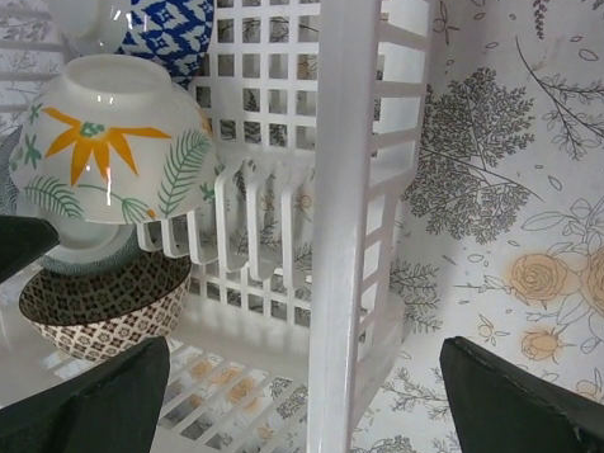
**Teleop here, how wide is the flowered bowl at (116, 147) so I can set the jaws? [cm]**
9.8

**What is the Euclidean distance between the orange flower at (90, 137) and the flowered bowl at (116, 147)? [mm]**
13

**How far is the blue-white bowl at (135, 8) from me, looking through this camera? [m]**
0.278

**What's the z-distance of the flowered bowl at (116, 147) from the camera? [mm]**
246

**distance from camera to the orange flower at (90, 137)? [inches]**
9.6

